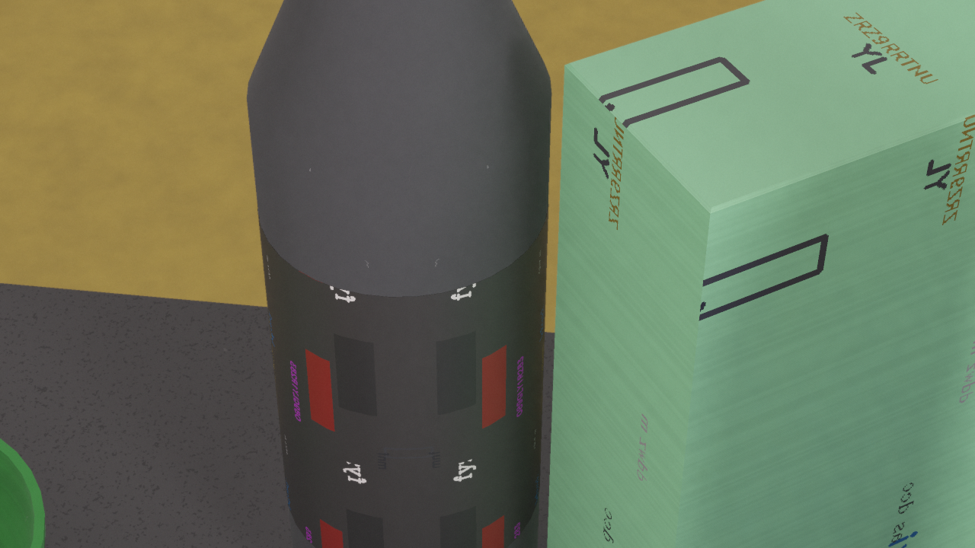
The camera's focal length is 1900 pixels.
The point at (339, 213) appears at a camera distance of 45.5 centimetres.
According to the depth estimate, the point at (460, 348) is 48.6 centimetres from the camera.
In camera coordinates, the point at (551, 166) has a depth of 222.2 centimetres.
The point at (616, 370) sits 46.3 centimetres from the camera.
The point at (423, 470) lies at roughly 51.3 centimetres from the camera.
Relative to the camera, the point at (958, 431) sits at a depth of 50.0 centimetres.
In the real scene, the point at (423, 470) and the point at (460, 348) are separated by 4.4 centimetres, point to point.
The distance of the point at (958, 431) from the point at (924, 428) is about 1.5 centimetres.
